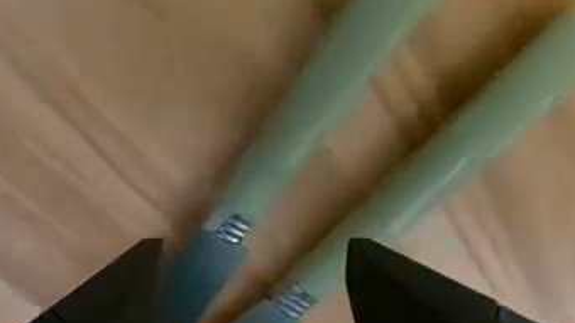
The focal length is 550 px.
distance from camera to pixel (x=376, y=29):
124 mm
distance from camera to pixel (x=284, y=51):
127 mm
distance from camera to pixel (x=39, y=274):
138 mm
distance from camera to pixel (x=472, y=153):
140 mm
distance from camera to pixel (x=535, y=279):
169 mm
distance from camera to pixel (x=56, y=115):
122 mm
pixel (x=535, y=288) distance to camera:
171 mm
